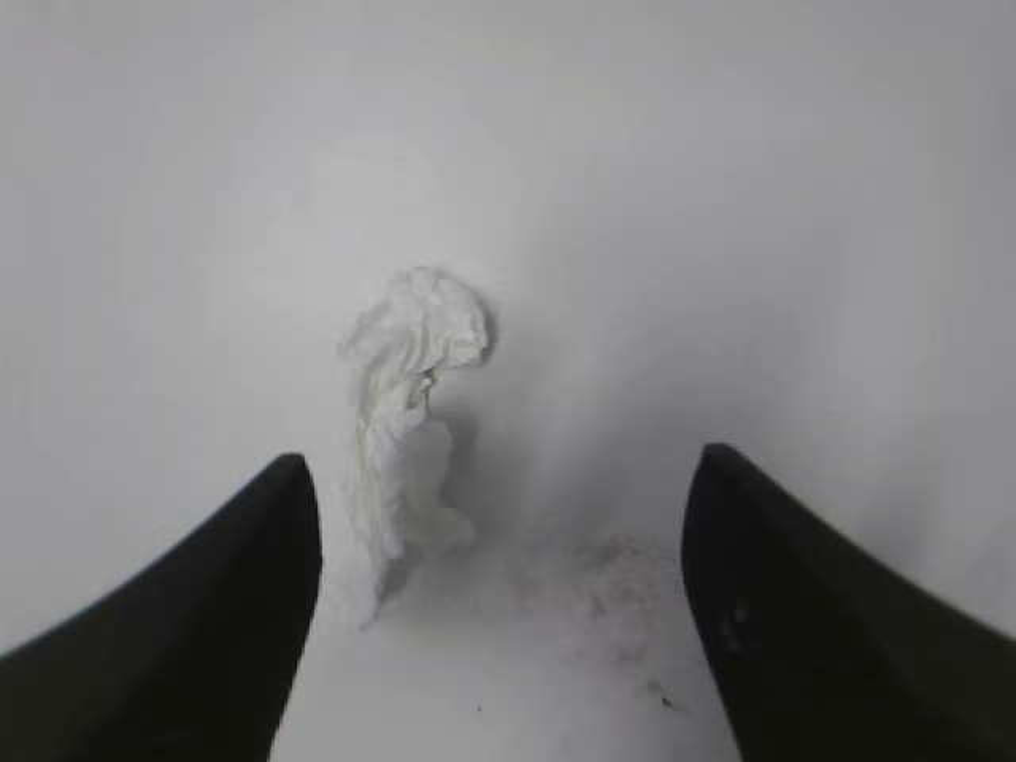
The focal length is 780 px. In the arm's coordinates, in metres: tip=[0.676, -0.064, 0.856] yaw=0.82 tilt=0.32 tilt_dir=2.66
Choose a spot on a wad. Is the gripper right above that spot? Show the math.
Wad: at (405, 411)
Where the gripper would land: (523, 416)
Gap right in the picture: about -0.030 m
Gap up in the picture: about 0.001 m
Picture right, in the arm's axes = (cos(yaw), sin(yaw)) = (cos(0.82), sin(0.82)) = (0.682, 0.731)
Picture up, in the arm's axes = (-sin(yaw), cos(yaw)) = (-0.731, 0.682)
Move = gap right * picture right + gap up * picture up = -0.030 * (0.682, 0.731) + 0.001 * (-0.731, 0.682) = (-0.021, -0.021) m
Goal = tip + move = (0.676, -0.064) + (-0.021, -0.021) = (0.655, -0.085) m
Distance to move = sqrt((-0.021)^2 + (-0.021)^2) = 0.030 m
Lined up (within 0.02 m)? 0.030 >= 0.02, so no
